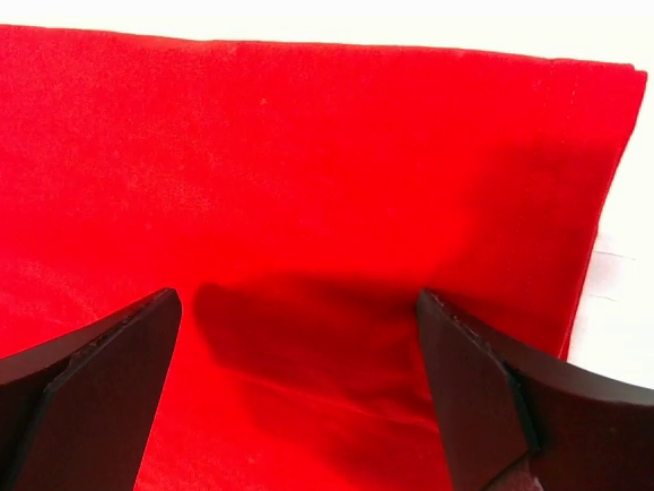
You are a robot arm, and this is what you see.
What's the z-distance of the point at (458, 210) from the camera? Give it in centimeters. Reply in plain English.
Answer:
Its depth is about 13.8 centimetres.
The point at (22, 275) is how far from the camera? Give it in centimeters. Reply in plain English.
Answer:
I'd estimate 19.1 centimetres.
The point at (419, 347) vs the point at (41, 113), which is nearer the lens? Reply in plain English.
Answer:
The point at (419, 347) is nearer the lens.
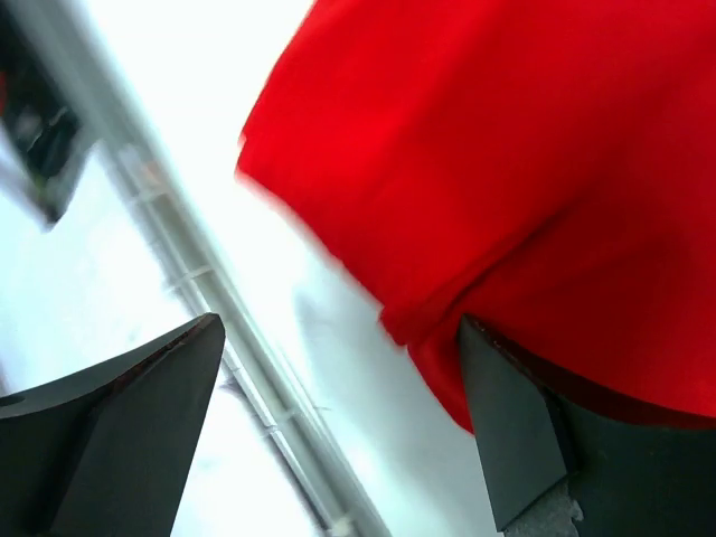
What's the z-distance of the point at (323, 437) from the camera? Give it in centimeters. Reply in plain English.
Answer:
Its depth is about 21.7 centimetres.
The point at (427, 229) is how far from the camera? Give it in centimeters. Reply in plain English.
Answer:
I'd estimate 14.0 centimetres.
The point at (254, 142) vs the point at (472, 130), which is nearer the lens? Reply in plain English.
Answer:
The point at (472, 130) is nearer the lens.
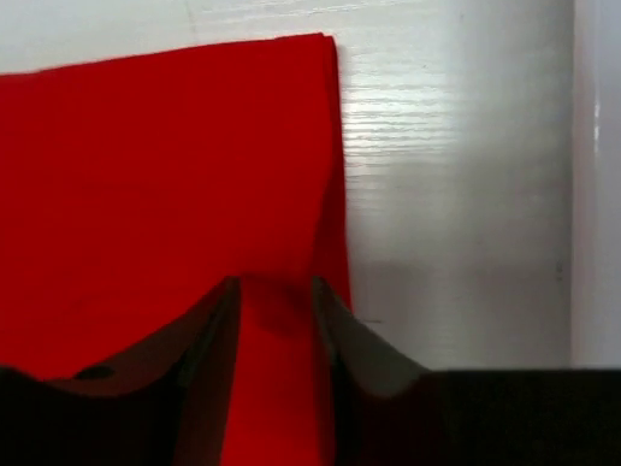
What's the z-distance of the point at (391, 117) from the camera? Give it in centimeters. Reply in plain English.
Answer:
Its depth is about 18.5 centimetres.
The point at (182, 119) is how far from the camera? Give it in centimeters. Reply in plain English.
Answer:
I'd estimate 19.4 centimetres.
